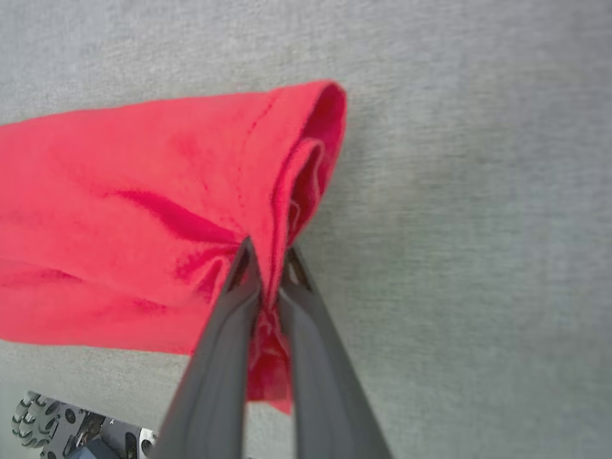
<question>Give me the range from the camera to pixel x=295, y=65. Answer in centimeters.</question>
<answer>13.9 cm.</answer>
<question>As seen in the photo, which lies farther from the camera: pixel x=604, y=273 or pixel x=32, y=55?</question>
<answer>Pixel x=32, y=55.</answer>
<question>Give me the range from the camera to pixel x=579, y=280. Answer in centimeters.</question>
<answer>12.5 cm.</answer>
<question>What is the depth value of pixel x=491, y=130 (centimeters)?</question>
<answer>12.6 cm.</answer>
